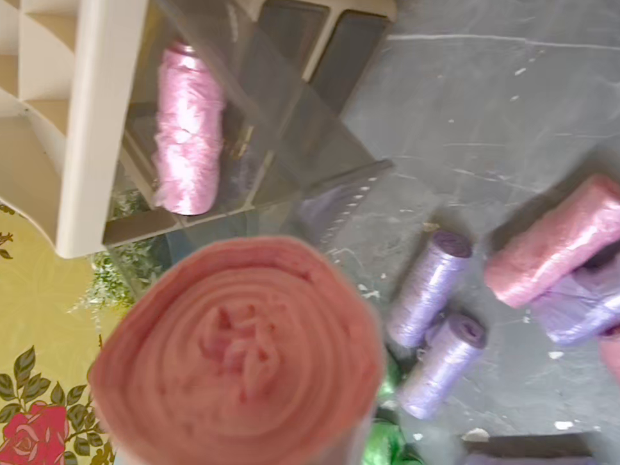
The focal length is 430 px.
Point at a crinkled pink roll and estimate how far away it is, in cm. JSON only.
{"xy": [188, 89], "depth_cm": 25.1}
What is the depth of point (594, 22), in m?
0.27
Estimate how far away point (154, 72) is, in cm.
25.7
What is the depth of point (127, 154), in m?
0.29
